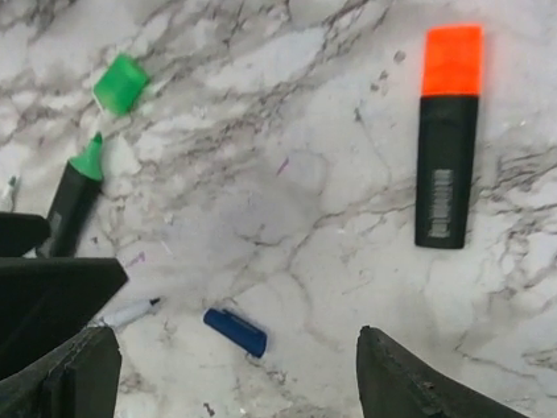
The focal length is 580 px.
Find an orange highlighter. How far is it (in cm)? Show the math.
Location: (452, 58)
Edge pixels: (438, 247), (456, 25)
Size in pixels = sqrt((456 - 438)^2 + (247 - 25)^2) = 223 px
Actual size: about 10.5 cm
Depth = focal length * actual size / size in pixels = 580 * 10.5 / 223 = 27.3 cm
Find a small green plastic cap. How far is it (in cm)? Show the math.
Location: (118, 89)
Edge pixels: (104, 108), (138, 64)
Size in pixels = sqrt((138 - 104)^2 + (108 - 64)^2) = 56 px
Actual size: about 3.5 cm
Depth = focal length * actual size / size in pixels = 580 * 3.5 / 56 = 36.2 cm
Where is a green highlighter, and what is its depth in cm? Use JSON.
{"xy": [82, 177], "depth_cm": 37.0}
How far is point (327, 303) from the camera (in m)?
0.32
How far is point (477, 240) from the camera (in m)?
0.28
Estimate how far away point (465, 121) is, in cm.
26.7
